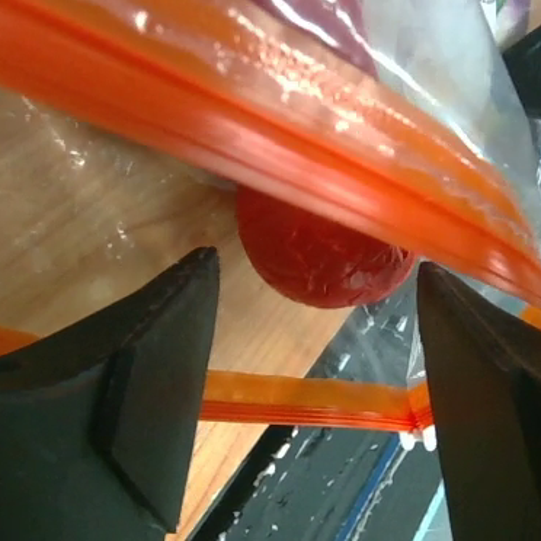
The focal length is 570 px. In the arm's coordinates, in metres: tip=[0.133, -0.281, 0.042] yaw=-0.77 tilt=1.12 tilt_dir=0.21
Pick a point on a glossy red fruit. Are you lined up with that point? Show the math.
Glossy red fruit: pixel (320, 263)
Where the gripper would land if it went straight down: (315, 267)
Error right in the image ≈ -0.008 m
Error up in the image ≈ 0.003 m
Image right, in the arm's axes = (cos(yaw), sin(yaw)) = (cos(-0.77), sin(-0.77)) = (0.718, -0.696)
Image up, in the arm's axes = (-sin(yaw), cos(yaw)) = (0.696, 0.718)
Move = error right · image right + error up · image up = -0.008 · (0.718, -0.696) + 0.003 · (0.696, 0.718) = (-0.004, 0.008) m
Goal = tip + move = (0.133, -0.281) + (-0.004, 0.008) = (0.129, -0.273) m
Length of the move = √((-0.004)² + 0.008²) = 0.009 m
Lined up (within 0.02 m)? 0.009 < 0.02, so yes
